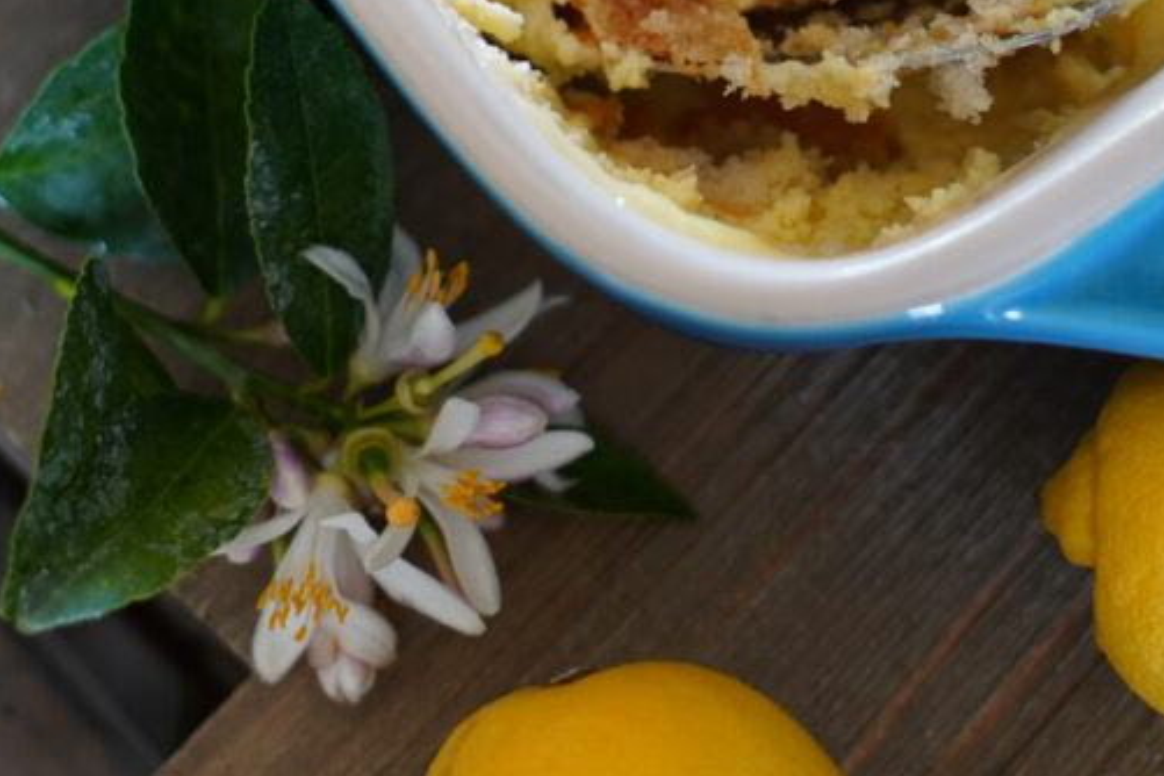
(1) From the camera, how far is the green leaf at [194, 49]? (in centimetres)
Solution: 39.7 cm
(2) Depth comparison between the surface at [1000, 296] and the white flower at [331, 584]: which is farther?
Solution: the white flower at [331, 584]
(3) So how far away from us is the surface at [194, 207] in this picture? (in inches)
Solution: 15.7 in
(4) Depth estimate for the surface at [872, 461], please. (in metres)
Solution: 0.413 m
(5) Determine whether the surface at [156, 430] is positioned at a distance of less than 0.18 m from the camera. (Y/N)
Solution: N
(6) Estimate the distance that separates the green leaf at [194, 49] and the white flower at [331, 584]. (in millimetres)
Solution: 81 mm
